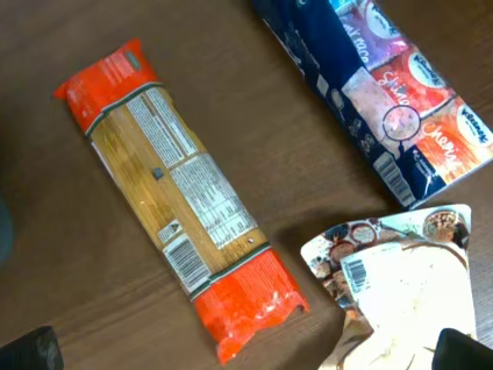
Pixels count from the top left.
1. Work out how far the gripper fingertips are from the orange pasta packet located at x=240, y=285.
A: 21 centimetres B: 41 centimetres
A
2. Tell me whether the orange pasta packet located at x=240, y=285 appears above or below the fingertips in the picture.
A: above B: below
A
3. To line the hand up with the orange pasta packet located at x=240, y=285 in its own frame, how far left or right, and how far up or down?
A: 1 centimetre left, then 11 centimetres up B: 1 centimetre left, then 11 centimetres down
B
